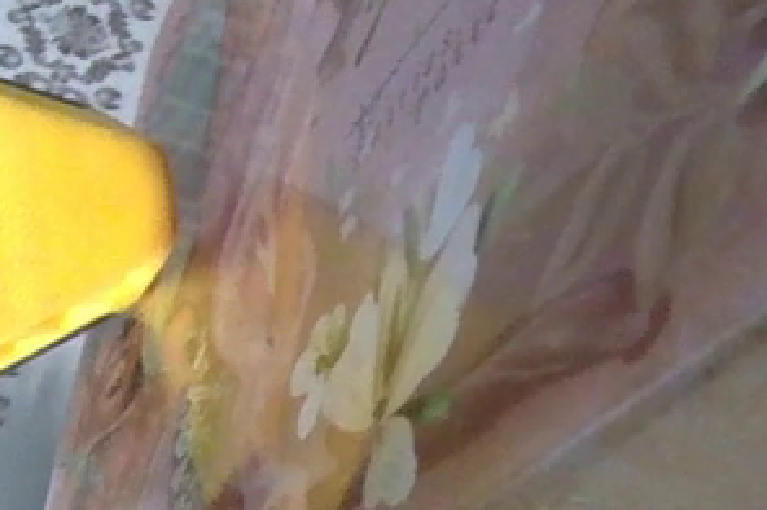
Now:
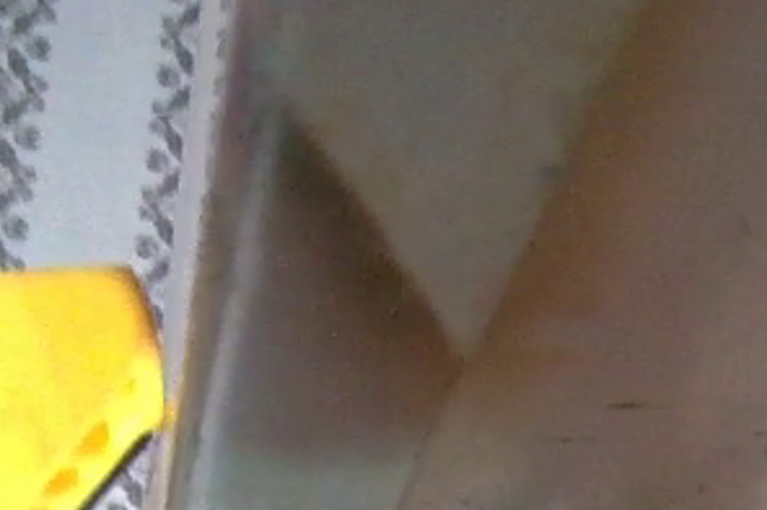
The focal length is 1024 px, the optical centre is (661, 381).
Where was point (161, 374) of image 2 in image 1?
[154, 244]
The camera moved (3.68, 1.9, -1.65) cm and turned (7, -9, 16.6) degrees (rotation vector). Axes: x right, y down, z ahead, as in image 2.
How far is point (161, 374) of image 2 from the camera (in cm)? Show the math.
Same point in image 1: (154, 244)
Lens distortion: small
With the camera's turn undone = (154, 244) rotated by (-7, 9, -16.6) degrees = (341, 491)
Shift in x = 341 - 161 = 180 px
Pixels from centre = 341 - 661 = -320 px
Depth = (focal length * move right - pixels from centre * move ahead) / shift = (1024 * 3.68 - (-320) * (-1.65)) / 180 = (3768.32 - 528) / 180 = 3240.32 / 180 = 18.0 cm
